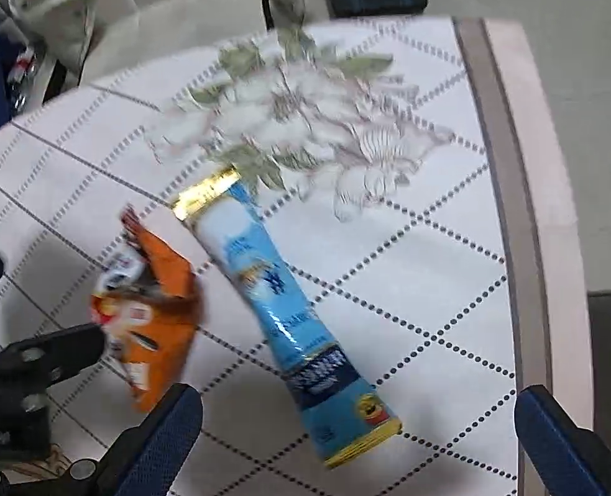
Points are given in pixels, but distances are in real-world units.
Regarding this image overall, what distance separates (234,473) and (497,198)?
0.243m

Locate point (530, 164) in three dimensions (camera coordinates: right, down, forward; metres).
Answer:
(0.145, -0.058, 0.215)

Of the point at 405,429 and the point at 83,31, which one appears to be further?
the point at 83,31

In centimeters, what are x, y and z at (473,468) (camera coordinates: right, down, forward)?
(10.1, 13.8, 19.2)

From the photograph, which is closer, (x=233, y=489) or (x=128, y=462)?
(x=128, y=462)

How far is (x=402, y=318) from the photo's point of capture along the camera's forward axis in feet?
0.699

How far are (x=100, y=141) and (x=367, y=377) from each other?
261 millimetres

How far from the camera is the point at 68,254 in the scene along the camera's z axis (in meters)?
0.253

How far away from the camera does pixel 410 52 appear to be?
23.8 cm

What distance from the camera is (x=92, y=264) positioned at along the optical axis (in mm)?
248

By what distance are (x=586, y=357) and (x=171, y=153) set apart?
1.023 feet

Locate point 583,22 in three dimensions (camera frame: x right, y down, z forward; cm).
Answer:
(100.8, -91.4, 98.3)

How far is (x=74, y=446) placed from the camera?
0.232 meters

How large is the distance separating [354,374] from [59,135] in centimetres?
30.5

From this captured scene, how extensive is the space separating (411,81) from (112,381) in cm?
28.9

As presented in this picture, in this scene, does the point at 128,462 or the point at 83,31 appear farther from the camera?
the point at 83,31

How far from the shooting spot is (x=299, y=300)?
200mm

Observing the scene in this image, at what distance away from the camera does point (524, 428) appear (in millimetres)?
87

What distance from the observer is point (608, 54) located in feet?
3.113

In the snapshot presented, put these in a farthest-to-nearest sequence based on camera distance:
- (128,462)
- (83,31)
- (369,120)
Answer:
(83,31) > (369,120) > (128,462)

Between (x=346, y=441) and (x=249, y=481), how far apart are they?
83mm

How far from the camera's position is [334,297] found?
0.221 metres

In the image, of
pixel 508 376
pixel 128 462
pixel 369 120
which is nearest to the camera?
pixel 128 462
